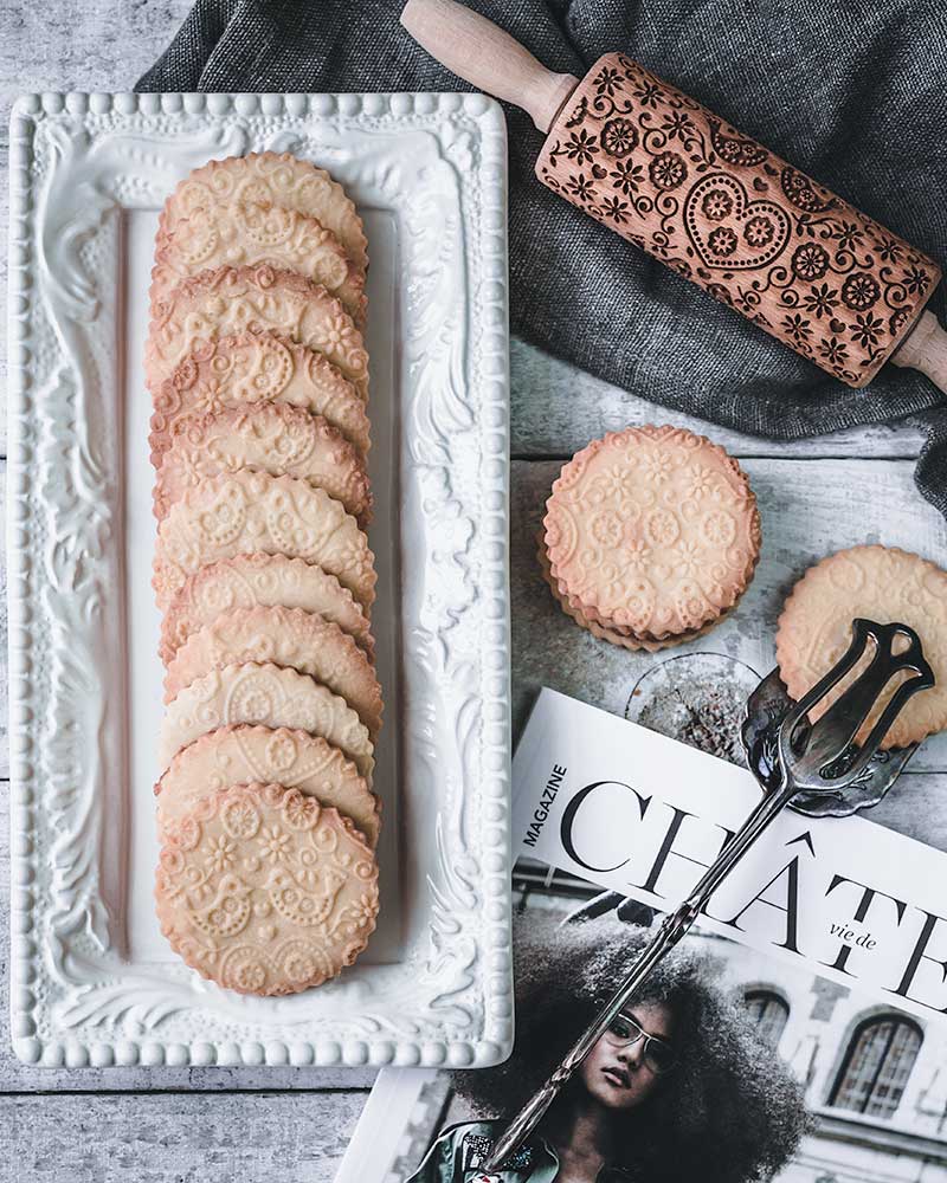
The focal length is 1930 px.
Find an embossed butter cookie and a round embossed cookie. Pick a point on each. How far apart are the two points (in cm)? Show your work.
Embossed butter cookie: pixel (266, 767), depth ≈ 66.8 cm
Round embossed cookie: pixel (251, 314), depth ≈ 68.9 cm
Gap across the image ≈ 16.0 cm
Depth gap = 68.9 − 66.8 = 2.1 cm
Distance = √(gap across the image² + depth gap²) = √(16.0² + 2.1²) = 16.1 cm
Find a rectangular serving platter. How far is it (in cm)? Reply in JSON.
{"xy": [114, 612], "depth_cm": 70.7}
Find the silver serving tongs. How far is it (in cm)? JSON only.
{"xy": [783, 780], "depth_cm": 70.6}
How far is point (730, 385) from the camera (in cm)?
74.5
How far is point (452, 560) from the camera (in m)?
0.709
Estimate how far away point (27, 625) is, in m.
0.693
